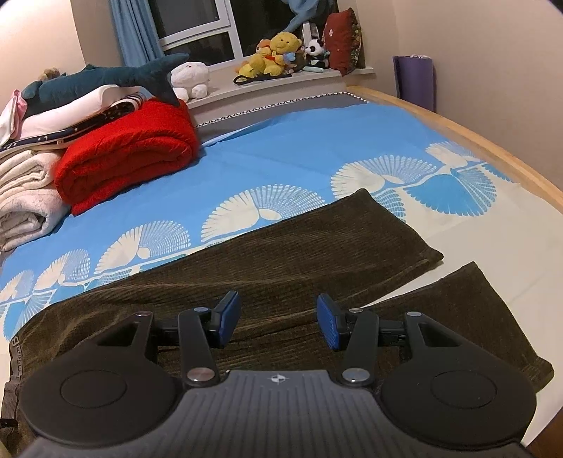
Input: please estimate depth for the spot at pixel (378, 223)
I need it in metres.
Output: 0.453m
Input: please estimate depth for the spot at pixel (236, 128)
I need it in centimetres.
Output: 100.1cm
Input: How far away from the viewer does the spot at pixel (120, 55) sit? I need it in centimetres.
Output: 121.0cm
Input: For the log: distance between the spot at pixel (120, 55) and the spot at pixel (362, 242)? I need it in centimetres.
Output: 190.1cm
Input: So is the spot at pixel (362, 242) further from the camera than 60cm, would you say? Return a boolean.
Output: false
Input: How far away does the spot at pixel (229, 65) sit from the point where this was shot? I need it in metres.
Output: 1.629m
